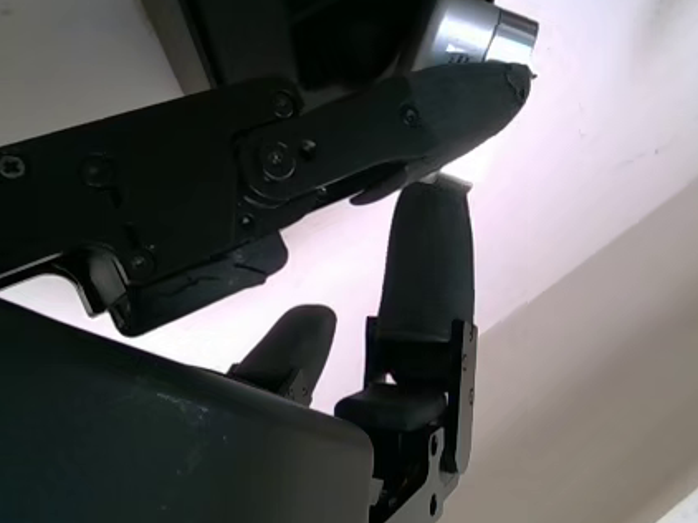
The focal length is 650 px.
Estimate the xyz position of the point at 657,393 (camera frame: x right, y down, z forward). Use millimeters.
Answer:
(373, 160, 793)

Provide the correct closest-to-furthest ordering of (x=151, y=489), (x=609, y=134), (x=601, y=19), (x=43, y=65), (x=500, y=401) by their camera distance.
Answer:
(x=151, y=489)
(x=43, y=65)
(x=601, y=19)
(x=609, y=134)
(x=500, y=401)

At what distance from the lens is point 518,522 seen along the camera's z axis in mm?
748

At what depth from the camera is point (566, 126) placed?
15.12 inches

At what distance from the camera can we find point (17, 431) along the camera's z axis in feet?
0.175

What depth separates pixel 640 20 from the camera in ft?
1.115

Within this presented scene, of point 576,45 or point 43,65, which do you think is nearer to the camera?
point 43,65

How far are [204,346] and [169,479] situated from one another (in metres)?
0.259

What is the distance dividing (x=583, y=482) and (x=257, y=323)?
0.583m

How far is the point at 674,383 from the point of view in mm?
796

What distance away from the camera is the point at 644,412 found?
30.99 inches

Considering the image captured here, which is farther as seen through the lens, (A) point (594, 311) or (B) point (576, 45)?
(A) point (594, 311)

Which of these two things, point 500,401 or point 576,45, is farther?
point 500,401

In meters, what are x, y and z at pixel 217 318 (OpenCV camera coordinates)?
(-0.063, 0.027, 0.307)

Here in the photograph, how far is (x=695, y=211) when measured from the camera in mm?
759

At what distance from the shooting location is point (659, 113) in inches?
18.30

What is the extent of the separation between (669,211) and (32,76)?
69.3 cm

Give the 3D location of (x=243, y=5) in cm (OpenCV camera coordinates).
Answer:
(-2.2, -5.2, 13.2)

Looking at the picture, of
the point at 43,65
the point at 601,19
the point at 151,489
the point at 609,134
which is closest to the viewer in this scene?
the point at 151,489

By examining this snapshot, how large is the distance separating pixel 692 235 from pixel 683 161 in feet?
0.828

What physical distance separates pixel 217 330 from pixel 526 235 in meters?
0.274

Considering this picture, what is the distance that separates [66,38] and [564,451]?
748 millimetres

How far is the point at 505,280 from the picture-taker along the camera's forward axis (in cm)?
55.8
